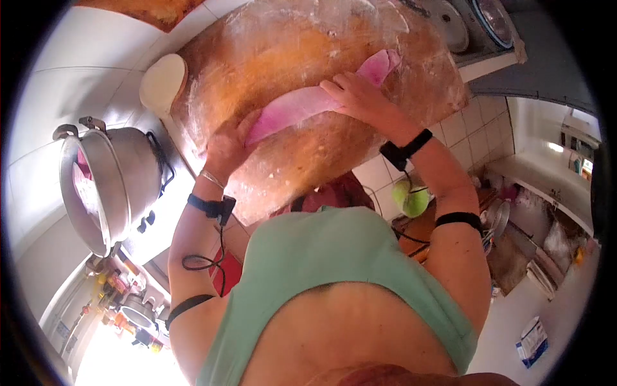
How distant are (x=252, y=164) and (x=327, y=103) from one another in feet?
0.826

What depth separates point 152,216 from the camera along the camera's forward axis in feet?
2.000

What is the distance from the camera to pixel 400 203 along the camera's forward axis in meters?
1.474

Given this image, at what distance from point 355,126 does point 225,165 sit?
1.096 ft

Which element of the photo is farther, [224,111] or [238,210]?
[238,210]

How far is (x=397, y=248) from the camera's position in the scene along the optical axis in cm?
26.0

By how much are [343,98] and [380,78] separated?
0.406ft

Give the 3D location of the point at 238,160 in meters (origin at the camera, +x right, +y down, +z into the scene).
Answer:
(-0.149, -0.073, 0.410)

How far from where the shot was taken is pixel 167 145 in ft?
1.686

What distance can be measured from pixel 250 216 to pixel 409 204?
139.9 centimetres

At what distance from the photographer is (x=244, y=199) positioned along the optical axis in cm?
54.6

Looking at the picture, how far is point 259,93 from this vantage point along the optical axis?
445 millimetres

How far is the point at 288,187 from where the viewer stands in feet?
1.766

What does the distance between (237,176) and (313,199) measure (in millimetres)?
217

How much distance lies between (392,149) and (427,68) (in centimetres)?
32.1

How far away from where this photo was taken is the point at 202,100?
440mm

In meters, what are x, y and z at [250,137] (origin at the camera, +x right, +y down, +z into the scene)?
(-0.126, -0.125, 0.414)

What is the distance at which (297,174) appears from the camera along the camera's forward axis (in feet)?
1.726

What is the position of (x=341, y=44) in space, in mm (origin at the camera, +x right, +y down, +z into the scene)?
(89, -389, 398)
